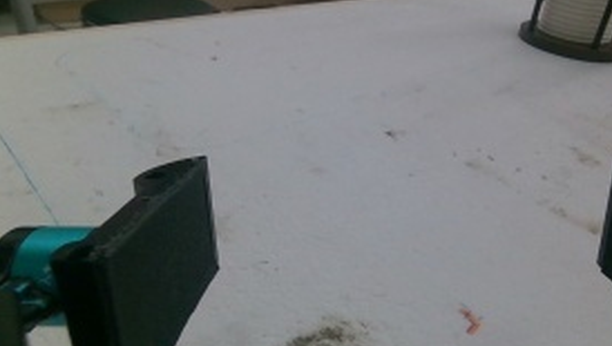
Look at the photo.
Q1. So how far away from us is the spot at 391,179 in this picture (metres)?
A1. 0.24 metres

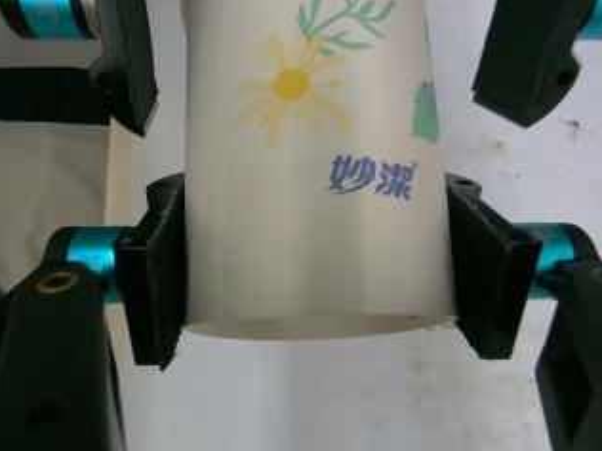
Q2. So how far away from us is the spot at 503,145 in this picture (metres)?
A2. 0.25 metres

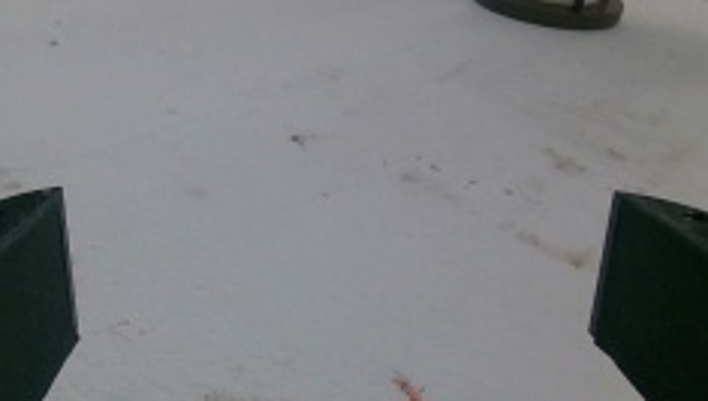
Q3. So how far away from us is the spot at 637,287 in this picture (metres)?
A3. 0.10 metres

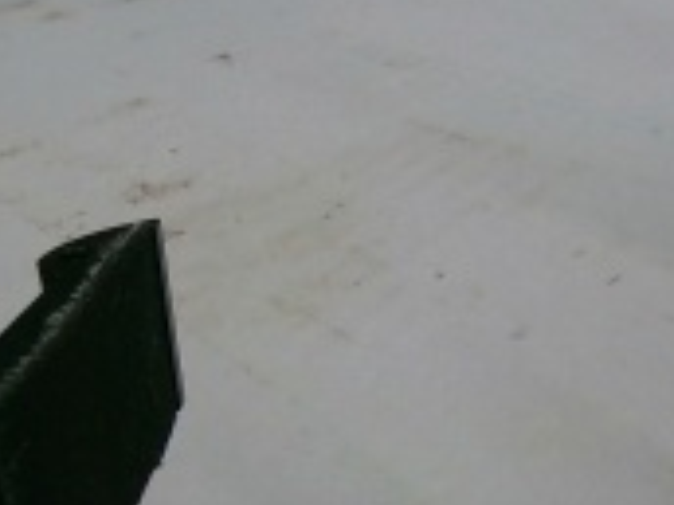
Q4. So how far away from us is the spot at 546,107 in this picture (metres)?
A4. 0.30 metres

